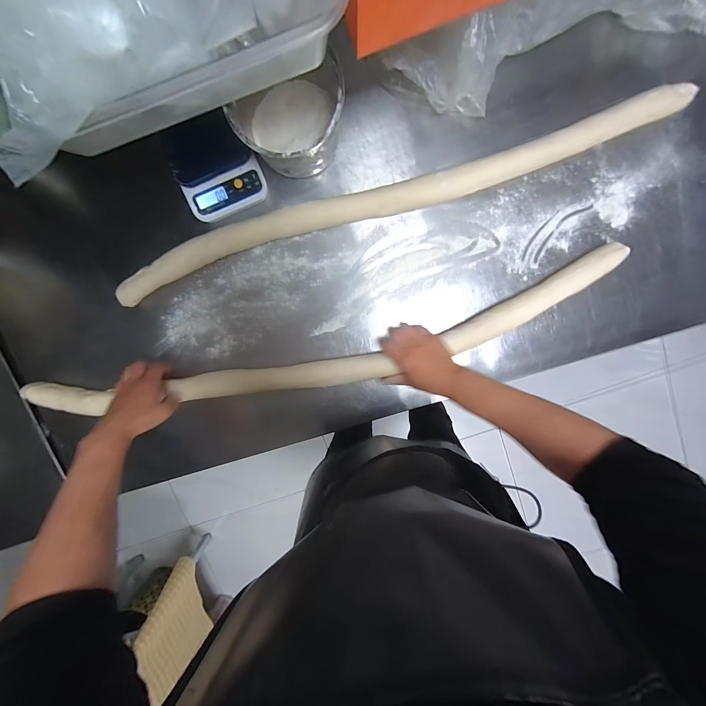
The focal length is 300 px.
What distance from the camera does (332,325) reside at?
55.0cm

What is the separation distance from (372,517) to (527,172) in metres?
0.565

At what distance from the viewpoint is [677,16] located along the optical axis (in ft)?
1.458

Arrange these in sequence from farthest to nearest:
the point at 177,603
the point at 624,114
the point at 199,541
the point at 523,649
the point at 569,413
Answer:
the point at 199,541
the point at 177,603
the point at 624,114
the point at 569,413
the point at 523,649

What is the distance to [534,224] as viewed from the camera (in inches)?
20.35

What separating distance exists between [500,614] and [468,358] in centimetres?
43.7

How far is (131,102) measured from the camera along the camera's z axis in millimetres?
225

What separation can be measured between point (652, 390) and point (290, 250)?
168.3cm

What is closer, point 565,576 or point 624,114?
point 565,576

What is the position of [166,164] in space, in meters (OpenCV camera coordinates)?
(-0.300, -0.304, 0.478)

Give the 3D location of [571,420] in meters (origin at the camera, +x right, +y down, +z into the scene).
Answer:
(0.264, 0.081, 0.358)

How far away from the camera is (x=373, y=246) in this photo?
0.532m

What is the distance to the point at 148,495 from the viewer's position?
1.577 m

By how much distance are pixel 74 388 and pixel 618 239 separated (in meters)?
1.014

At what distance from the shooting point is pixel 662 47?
497mm

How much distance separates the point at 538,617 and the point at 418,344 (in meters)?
0.349

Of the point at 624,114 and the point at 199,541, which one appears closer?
the point at 624,114

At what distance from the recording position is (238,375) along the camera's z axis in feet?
1.754

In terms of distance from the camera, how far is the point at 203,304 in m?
0.548

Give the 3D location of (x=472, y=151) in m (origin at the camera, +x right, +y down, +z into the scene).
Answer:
(0.208, -0.351, 0.516)

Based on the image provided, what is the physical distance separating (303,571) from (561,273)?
572 mm

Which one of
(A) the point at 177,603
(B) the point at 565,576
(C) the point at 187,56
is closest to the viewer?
(B) the point at 565,576

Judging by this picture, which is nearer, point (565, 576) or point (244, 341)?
point (565, 576)
